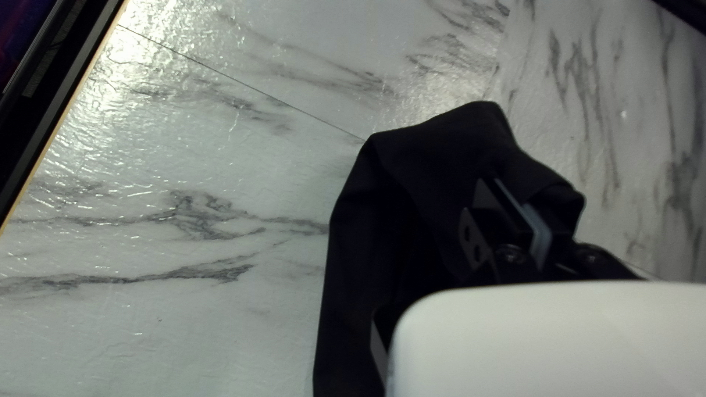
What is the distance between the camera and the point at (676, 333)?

6.9 centimeters

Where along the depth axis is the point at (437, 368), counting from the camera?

6.6 centimeters

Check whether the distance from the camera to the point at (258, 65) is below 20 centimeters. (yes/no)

no

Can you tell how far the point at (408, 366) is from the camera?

6.8 centimeters

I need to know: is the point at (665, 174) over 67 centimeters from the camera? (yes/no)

no

